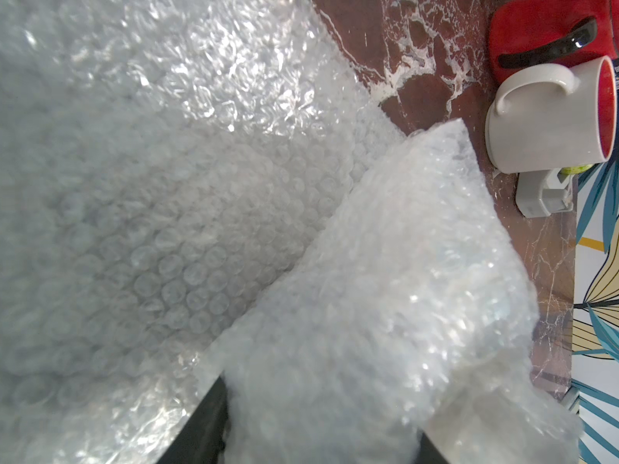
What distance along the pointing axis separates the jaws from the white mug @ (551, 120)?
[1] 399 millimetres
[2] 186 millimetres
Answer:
[2]
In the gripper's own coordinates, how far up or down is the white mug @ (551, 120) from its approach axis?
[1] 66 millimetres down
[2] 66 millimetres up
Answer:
[2]
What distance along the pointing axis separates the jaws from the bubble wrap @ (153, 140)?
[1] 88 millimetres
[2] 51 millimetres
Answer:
[2]
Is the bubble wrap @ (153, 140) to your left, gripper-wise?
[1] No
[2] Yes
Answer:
[2]
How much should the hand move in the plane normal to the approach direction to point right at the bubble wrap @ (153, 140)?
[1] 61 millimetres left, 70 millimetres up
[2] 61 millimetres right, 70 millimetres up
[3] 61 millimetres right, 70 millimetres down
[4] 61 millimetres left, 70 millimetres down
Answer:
[1]
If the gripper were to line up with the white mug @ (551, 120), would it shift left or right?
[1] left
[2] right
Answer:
[2]
